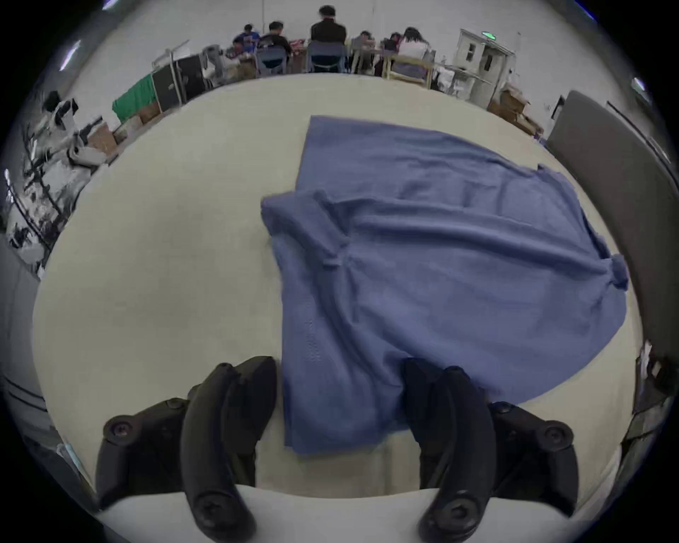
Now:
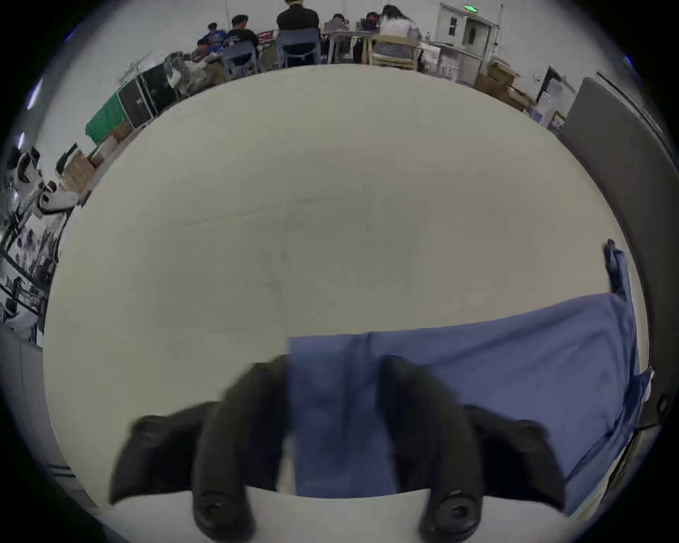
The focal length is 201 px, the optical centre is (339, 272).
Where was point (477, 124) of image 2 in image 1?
[446, 111]
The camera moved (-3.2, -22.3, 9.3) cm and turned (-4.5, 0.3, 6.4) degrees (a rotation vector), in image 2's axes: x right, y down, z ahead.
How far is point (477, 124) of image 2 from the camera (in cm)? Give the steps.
Same point in image 1: (446, 111)
Lens distortion: too large to triangulate
Estimated depth: about 26.9 cm
